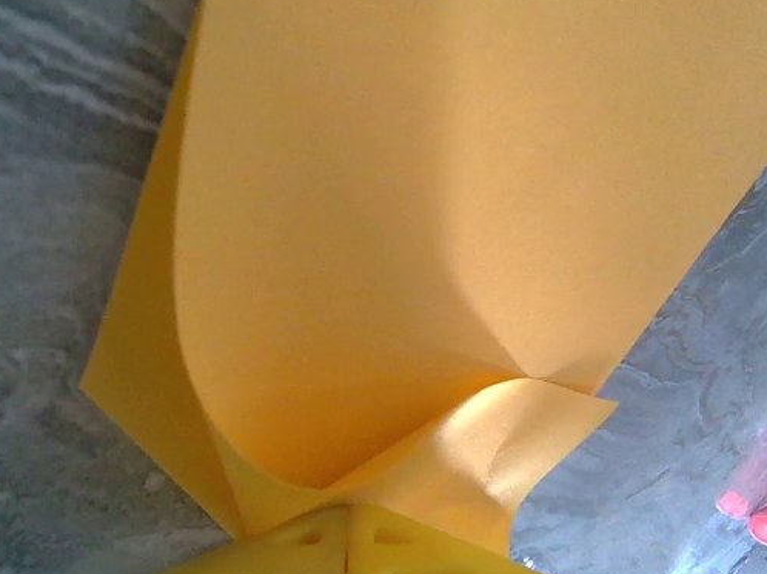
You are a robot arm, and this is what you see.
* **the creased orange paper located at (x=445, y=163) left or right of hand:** right
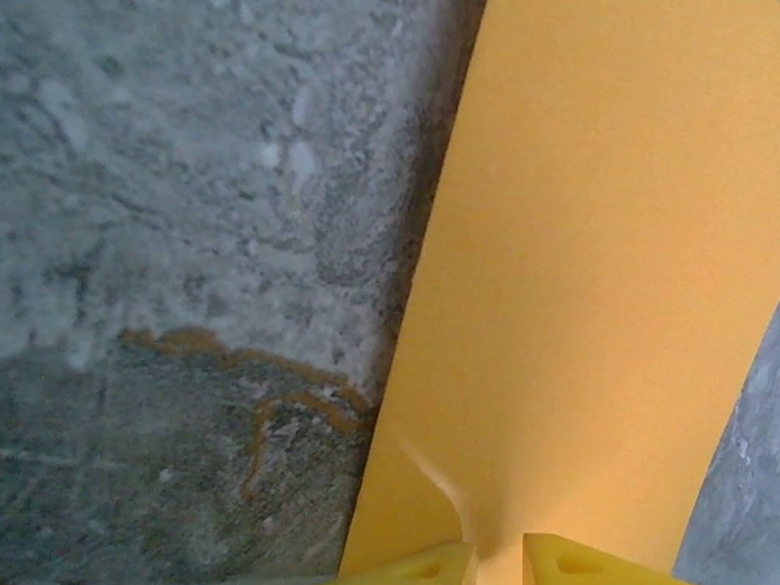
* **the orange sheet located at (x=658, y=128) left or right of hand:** right
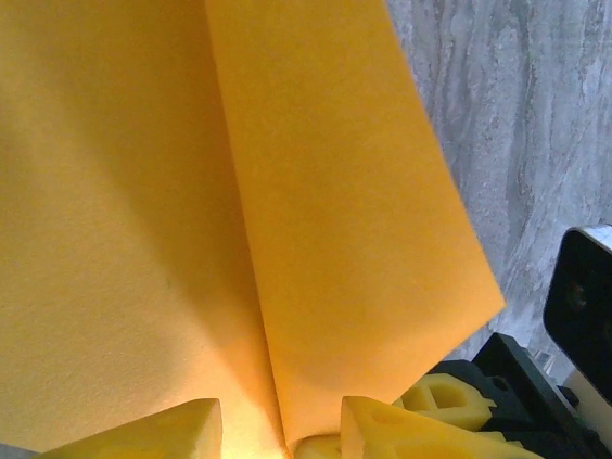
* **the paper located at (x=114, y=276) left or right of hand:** left
